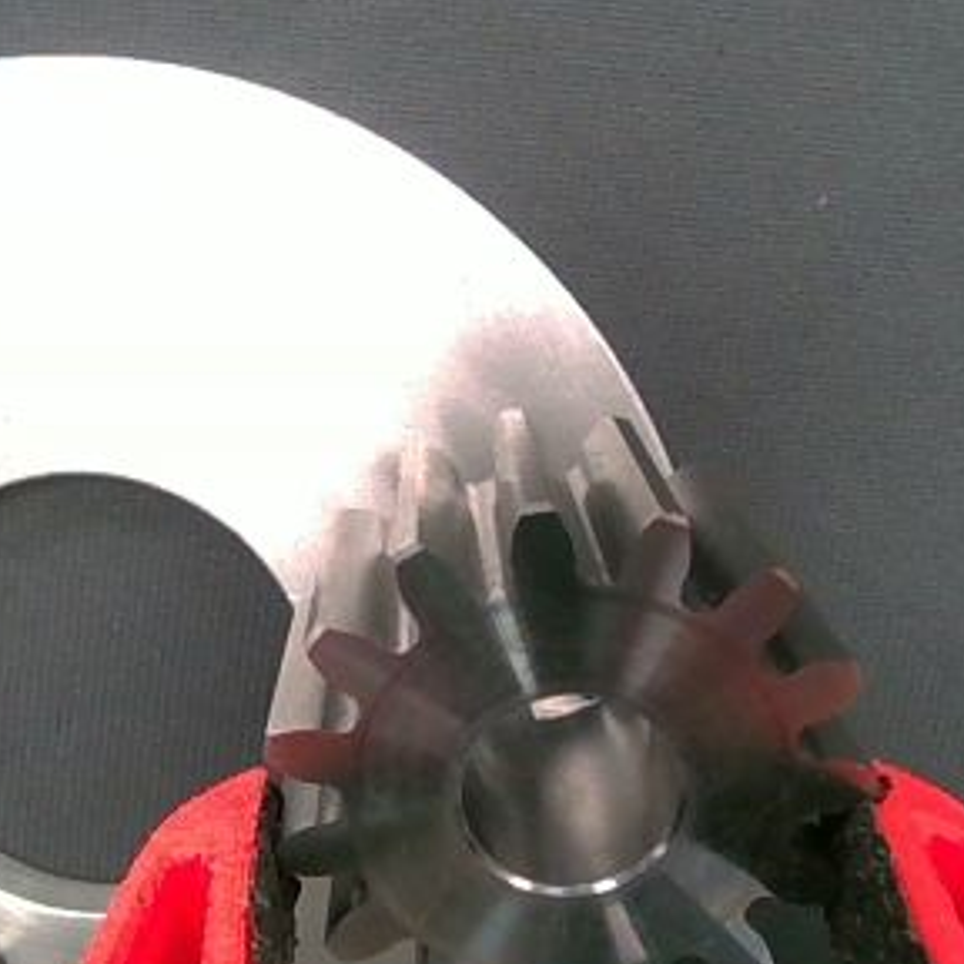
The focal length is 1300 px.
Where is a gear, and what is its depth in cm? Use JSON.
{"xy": [550, 744], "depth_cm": 8.8}
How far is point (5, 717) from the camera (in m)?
0.155
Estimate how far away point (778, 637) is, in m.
0.086
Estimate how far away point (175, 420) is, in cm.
14.2
